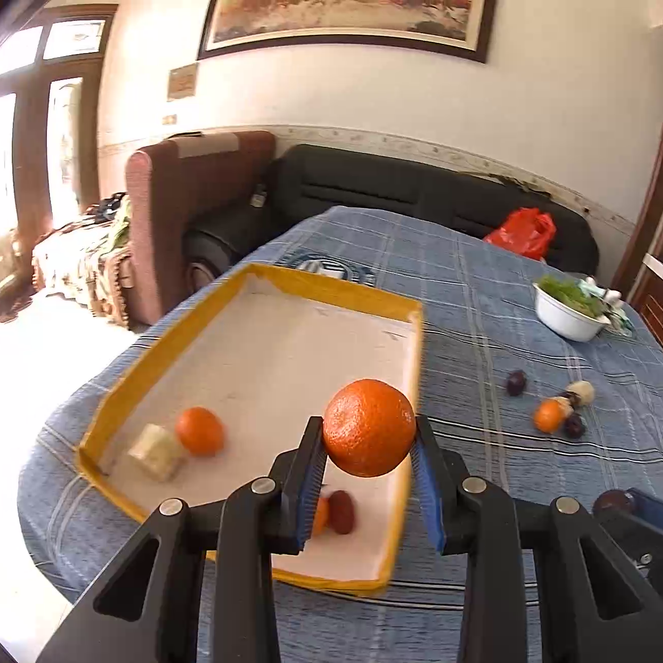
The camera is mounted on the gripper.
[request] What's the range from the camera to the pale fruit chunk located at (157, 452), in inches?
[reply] 6.7 in
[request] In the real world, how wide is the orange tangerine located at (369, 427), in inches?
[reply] 1.3 in
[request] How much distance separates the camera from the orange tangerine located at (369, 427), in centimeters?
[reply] 10.2 cm
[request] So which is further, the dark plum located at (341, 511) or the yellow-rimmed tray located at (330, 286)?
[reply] the yellow-rimmed tray
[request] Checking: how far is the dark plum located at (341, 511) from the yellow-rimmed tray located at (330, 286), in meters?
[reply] 0.272 m
